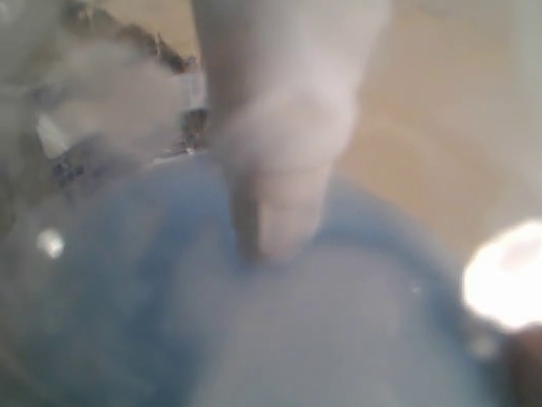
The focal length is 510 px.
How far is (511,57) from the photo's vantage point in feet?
0.99

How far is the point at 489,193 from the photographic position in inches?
10.11

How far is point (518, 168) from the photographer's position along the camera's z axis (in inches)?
10.61

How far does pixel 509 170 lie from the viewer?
26.7 cm

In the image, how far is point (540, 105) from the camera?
11.57 inches

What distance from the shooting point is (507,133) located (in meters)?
0.28

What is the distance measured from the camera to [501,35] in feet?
1.00

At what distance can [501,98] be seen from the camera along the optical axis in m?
0.29

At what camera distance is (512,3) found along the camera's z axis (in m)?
0.32
